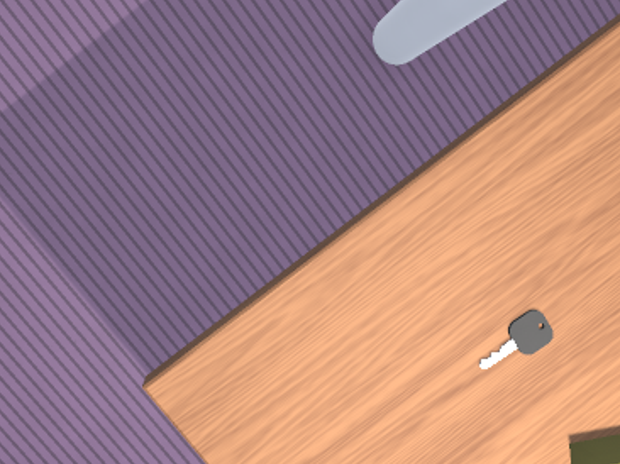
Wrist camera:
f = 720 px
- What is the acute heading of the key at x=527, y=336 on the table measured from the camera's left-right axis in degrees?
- Approximately 33 degrees.
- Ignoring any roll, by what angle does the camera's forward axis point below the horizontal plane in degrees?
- Approximately 82 degrees.
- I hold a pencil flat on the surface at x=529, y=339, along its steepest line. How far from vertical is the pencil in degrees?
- Approximately 90 degrees.
